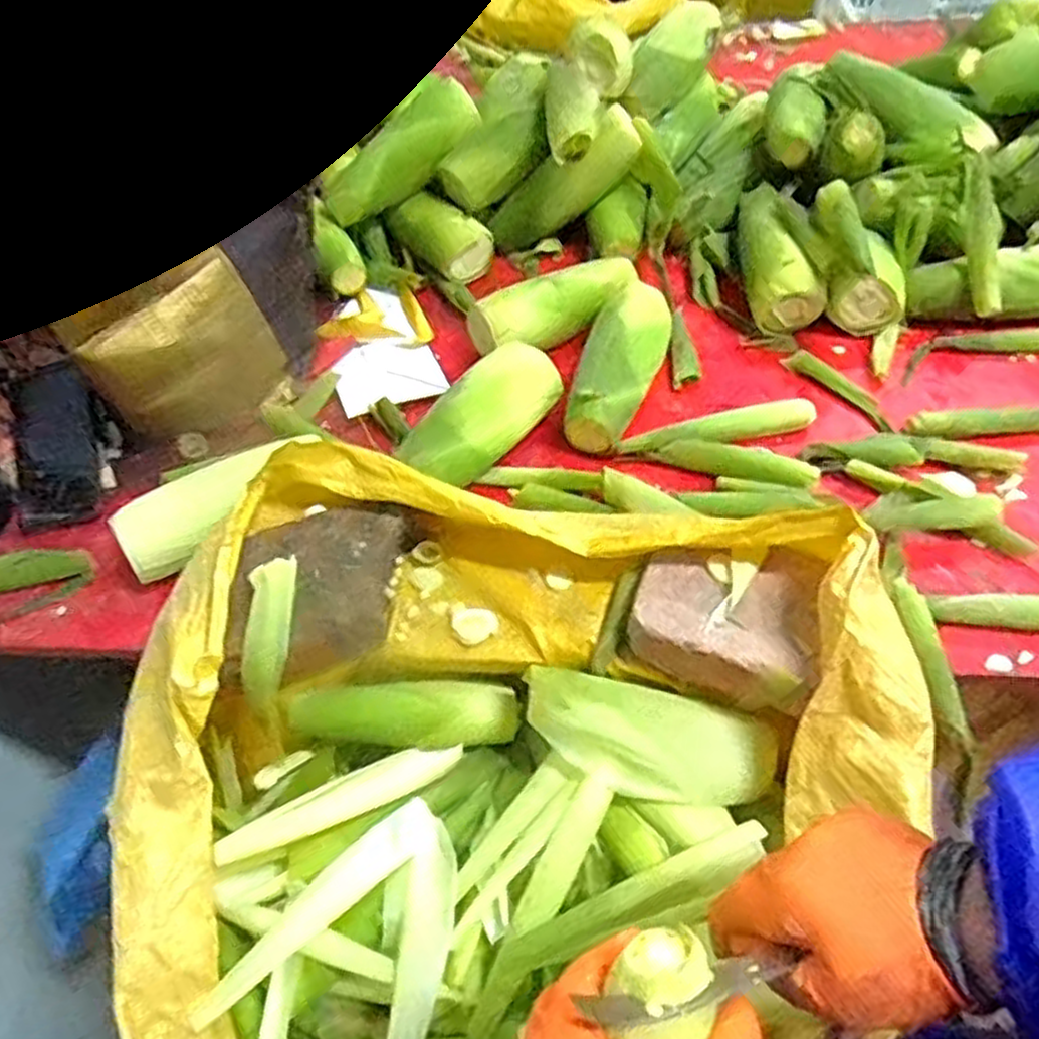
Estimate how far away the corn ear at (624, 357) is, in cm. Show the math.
Edges: (655, 287), (575, 449)
Real size ~ 17.0 cm
Size in the image = sqrt((655 - 575)**2 + (449 - 287)**2) = 181 px
Focal length ~ 790 px
Distance from the camera = focal length * real size / size in the image = 790 * 17.0 / 181 = 74.2 cm
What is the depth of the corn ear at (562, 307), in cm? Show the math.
Edges: (468, 333), (637, 277)
Real size ~ 18.0 cm
Size in the image = sqrt((637 - 468)**2 + (333 - 277)**2) = 178 px
Distance from the camera = focal length * real size / size in the image = 790 * 18.0 / 178 = 79.9 cm
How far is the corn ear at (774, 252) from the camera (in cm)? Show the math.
Edges: (742, 195), (811, 325)
Real size ~ 15.5 cm
Size in the image = sqrt((811 - 742)**2 + (325 - 195)**2) = 147 px
Distance from the camera = focal length * real size / size in the image = 790 * 15.5 / 147 = 83.3 cm
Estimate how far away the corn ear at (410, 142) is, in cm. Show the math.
Edges: (465, 88), (337, 224)
Real size ~ 20.5 cm
Size in the image = sqrt((465 - 337)**2 + (224 - 88)**2) = 187 px
Distance from the camera = focal length * real size / size in the image = 790 * 20.5 / 187 = 86.6 cm
